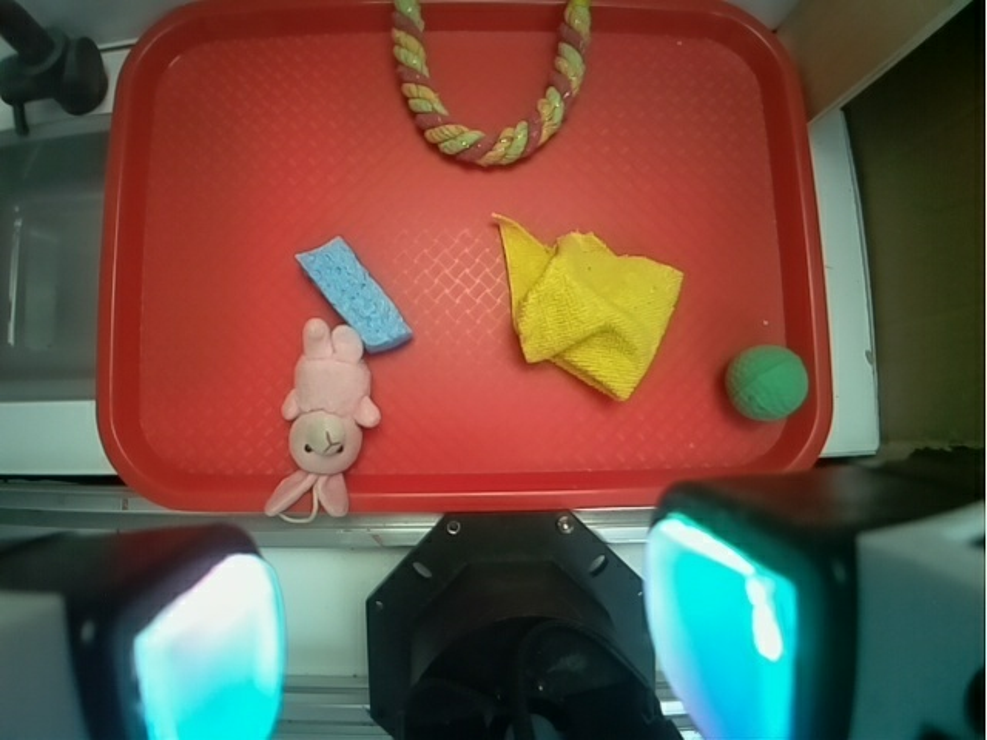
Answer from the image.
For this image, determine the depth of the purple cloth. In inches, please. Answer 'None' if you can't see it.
None

At which pixel can you see the yellow cloth, and how far away, in inches? Answer 'None' if you can't see it.
x=594, y=312, 9.6 in

How far should the jaws open to grab the blue sponge in inches? Answer 'None' if you can't see it.
About 1.0 in

Estimate depth: the red tray located at x=139, y=185. In inches, please. Answer 'None' if you can't see it.
About 11.1 in

